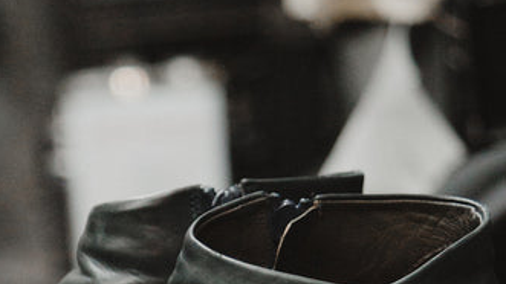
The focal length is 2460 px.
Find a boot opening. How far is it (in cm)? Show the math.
Location: (344, 238)
Edges: (207, 242), (479, 222)
Span in pixels = √((479 - 207)² + (242 - 222)²) = 273 px
Physical span ≈ 10.4 cm
Depth = focal length × physical span / span in pixels = 2460 × 10.4 / 273 = 93.7 cm
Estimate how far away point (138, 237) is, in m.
0.96
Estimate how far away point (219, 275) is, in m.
0.86
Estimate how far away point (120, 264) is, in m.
0.97
